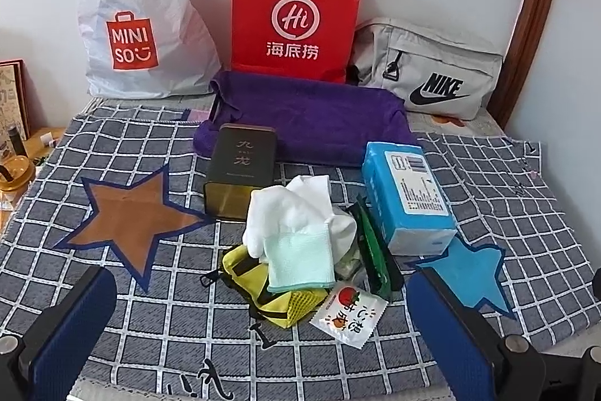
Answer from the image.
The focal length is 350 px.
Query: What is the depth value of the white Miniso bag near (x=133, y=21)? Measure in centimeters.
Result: 48.6 centimeters
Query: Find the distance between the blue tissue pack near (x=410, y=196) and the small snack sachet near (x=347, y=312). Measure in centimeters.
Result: 16.2 centimeters
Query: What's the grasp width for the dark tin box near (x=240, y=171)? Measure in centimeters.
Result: 7.8 centimeters
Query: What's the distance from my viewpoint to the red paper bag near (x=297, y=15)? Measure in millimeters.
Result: 572 millimeters
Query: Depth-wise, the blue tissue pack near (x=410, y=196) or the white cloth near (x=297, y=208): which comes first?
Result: the white cloth
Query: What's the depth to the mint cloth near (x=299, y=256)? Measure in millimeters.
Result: 321 millimeters
